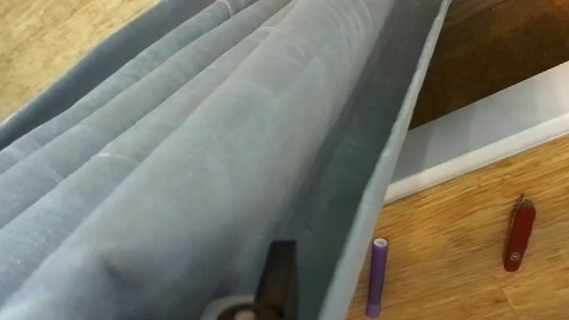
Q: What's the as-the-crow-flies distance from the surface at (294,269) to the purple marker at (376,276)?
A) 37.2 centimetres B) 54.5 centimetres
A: B
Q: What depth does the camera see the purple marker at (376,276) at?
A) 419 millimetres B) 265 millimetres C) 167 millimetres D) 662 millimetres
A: D
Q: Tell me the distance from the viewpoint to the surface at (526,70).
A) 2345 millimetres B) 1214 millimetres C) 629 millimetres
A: B
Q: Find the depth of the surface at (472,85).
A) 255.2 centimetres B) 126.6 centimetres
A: B
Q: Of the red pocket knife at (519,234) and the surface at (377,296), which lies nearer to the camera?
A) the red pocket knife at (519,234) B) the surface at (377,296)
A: A
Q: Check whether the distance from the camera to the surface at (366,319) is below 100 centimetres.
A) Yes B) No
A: A
